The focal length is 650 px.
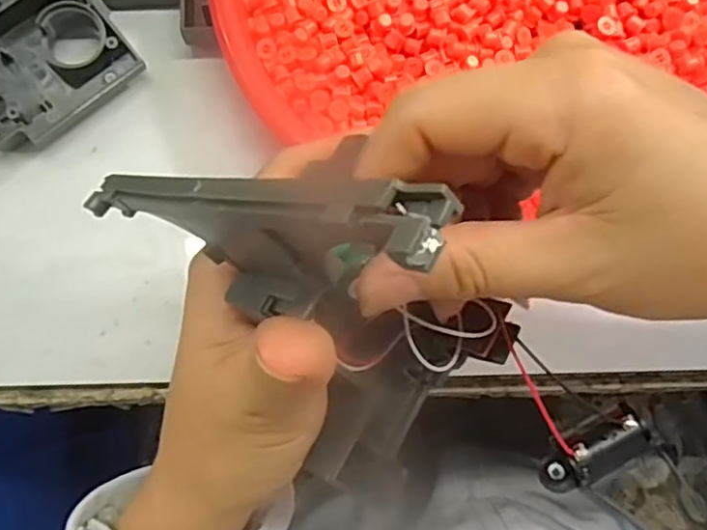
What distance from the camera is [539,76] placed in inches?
5.37

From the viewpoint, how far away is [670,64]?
29.7 centimetres

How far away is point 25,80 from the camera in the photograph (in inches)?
11.69

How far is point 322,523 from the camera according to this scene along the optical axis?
1.275 feet

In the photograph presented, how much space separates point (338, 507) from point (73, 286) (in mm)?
210

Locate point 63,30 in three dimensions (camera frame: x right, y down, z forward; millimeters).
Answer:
(-144, -117, 306)

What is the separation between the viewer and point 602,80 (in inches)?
5.28

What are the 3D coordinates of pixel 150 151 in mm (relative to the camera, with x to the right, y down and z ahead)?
(-96, -54, 296)

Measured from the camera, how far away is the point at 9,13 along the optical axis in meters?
0.284

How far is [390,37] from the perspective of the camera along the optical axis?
0.289m

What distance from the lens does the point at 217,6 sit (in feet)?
0.913

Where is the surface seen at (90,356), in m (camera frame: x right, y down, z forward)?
(-0.116, 0.039, 0.280)

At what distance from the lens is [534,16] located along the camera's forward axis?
11.86 inches
